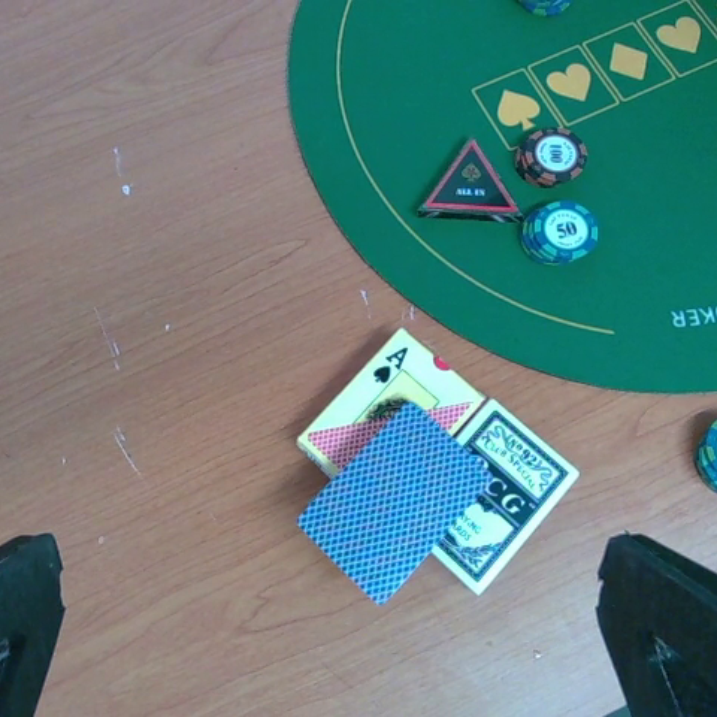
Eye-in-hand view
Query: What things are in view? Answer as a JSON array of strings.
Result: ["green poker mat", "poker chips", "triangular marker", "playing card boxes", "blue-backed playing cards", "wooden table", "black gripper fingers"]
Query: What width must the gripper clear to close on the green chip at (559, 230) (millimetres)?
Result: ~47 mm
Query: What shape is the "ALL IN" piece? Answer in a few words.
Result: A triangle
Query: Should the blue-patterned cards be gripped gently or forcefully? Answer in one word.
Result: Gently
